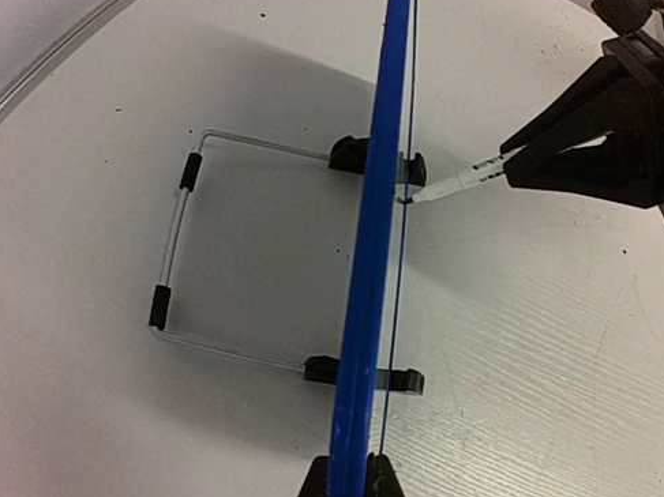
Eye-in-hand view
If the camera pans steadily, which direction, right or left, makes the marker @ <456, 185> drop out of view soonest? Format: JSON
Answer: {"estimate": "left"}
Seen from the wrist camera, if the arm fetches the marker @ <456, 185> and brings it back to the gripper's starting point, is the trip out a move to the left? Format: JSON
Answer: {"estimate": "no"}
